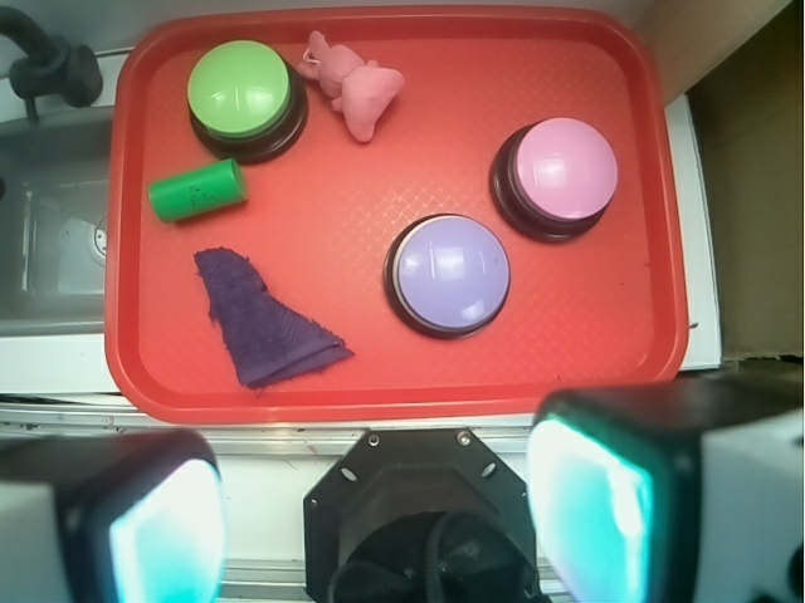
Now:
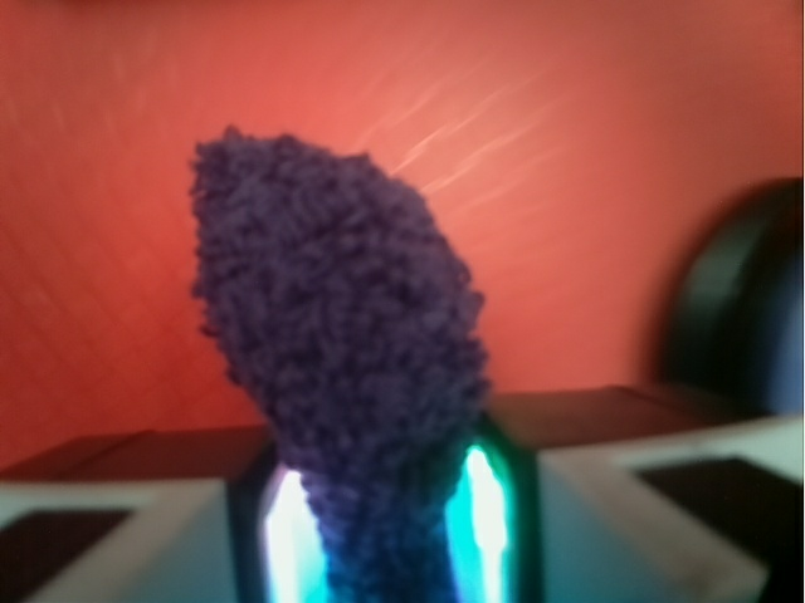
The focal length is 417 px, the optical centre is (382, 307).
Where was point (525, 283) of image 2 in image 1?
[351, 287]
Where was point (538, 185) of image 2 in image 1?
[346, 252]
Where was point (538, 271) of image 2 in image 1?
[355, 282]
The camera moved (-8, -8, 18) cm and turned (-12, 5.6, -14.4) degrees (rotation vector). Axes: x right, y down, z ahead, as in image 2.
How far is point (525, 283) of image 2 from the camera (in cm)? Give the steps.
Same point in image 1: (351, 287)
Lens distortion: small
With the camera's turn undone = (351, 287) rotated by (12, -5.6, 14.4) degrees = (326, 185)
Disparity in x = 326 − 525 = -199 px
Pixels from centre = 326 − 382 = -56 px
Depth = (focal length × move right − pixels from centre × move ahead) ÷ disparity = (417 × (-8) − (-56) × 18) ÷ (-199) = (-3336 − (-1008)) ÷ (-199) = -2328 ÷ (-199) = 11.7 cm
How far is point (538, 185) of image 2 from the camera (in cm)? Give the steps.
Same point in image 1: (346, 252)
Lens distortion: small
With the camera's turn undone = (346, 252) rotated by (12, -5.6, 14.4) degrees = (329, 146)
Disparity in x = 329 − 538 = -209 px
Pixels from centre = 329 − 382 = -53 px
Depth = (focal length × move right − pixels from centre × move ahead) ÷ disparity = (417 × (-8) − (-53) × 18) ÷ (-209) = (-3336 − (-954)) ÷ (-209) = -2382 ÷ (-209) = 11.4 cm
